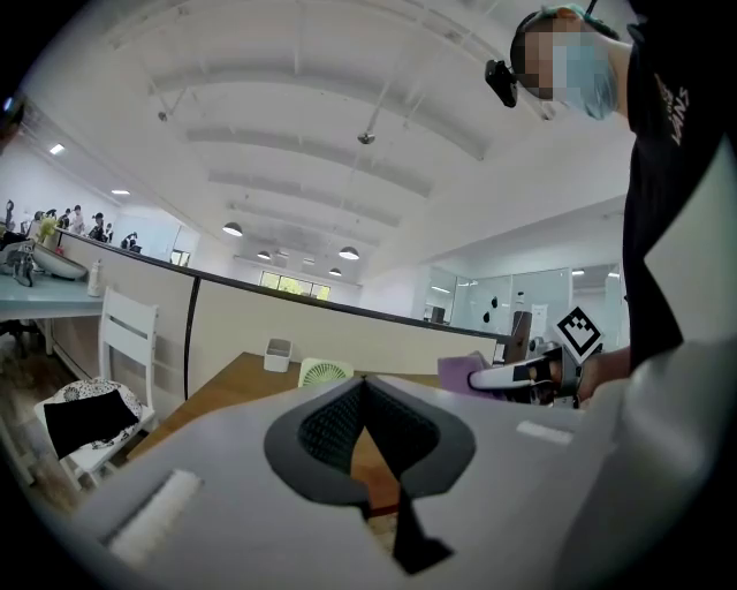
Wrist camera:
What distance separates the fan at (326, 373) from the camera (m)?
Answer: 0.391 m.
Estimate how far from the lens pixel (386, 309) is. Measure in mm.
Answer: 4887 mm.
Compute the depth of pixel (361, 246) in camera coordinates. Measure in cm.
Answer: 575.7 cm.
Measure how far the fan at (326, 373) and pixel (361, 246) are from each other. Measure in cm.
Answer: 564.3 cm.
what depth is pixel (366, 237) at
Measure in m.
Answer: 5.508 m.
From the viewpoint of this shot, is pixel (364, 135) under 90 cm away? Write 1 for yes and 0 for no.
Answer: 0
